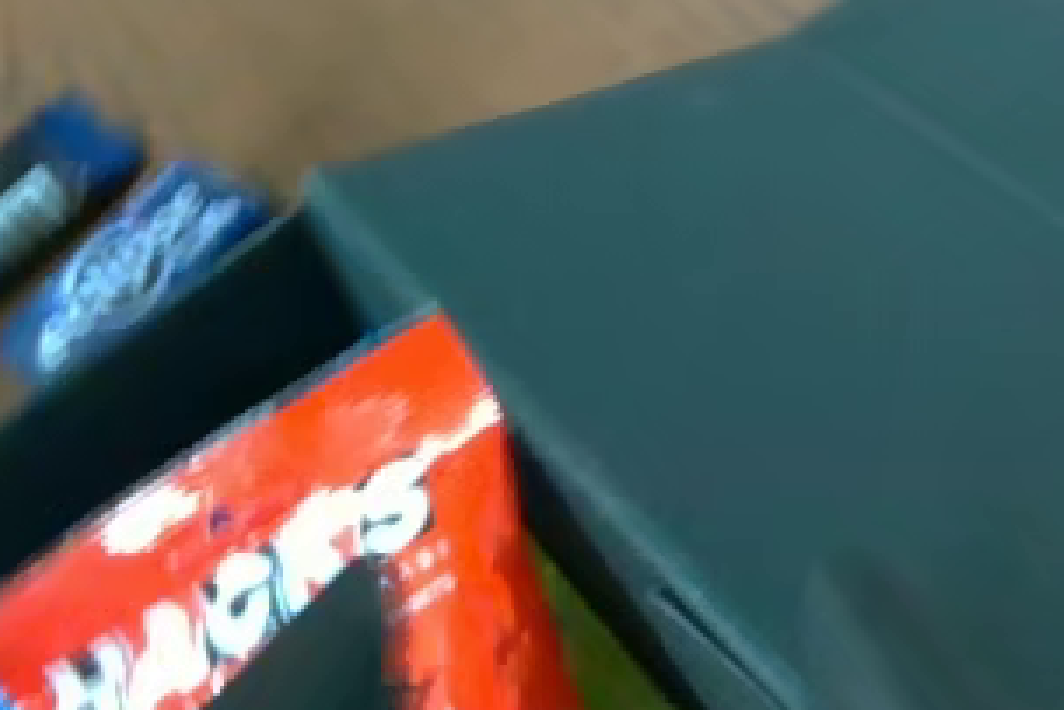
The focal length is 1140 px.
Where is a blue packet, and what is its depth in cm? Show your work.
Pixel: (190, 215)
Endpoints: (9, 362), (232, 181)
Apparent size = sqrt((232 - 9)^2 + (362 - 181)^2) = 287 px
Real size: about 7.7 cm
Distance from the camera = focal length * real size / apparent size = 1140 * 7.7 / 287 = 30.6 cm
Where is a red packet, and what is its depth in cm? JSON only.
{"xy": [351, 473], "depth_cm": 21.9}
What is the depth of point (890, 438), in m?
0.241
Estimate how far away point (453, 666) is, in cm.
19.8
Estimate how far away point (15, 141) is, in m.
0.345
